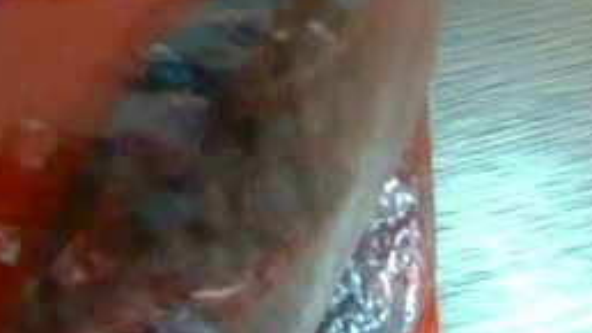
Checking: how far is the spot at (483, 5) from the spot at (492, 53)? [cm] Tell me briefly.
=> It comes to 1.1 cm.
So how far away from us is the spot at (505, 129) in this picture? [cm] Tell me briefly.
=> About 18.5 cm from the camera.
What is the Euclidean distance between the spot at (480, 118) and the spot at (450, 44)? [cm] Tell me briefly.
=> It's about 2.0 cm.
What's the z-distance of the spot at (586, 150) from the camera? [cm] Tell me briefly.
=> It's roughly 19.6 cm from the lens.
